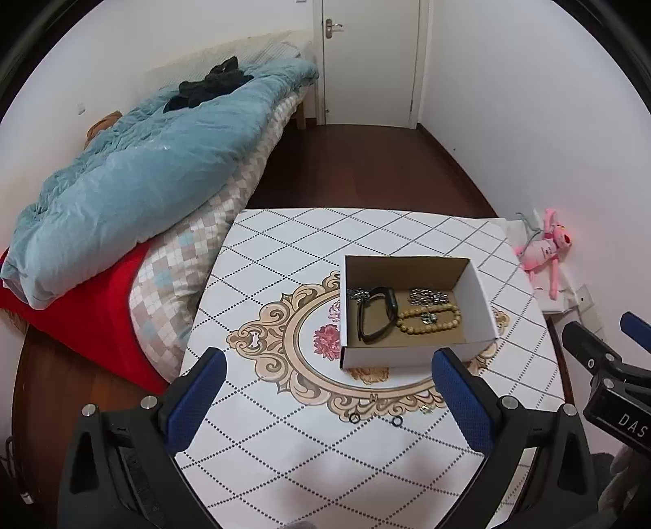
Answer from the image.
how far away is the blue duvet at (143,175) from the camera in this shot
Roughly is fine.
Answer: Approximately 31cm.
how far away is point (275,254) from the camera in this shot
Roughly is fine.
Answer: Approximately 39cm.
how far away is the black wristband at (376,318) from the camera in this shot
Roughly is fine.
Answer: Approximately 32cm.
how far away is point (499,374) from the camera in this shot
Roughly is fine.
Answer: Approximately 26cm.
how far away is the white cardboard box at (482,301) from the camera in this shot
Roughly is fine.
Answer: Approximately 25cm.
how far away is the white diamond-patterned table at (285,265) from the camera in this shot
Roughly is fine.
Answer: Approximately 38cm.
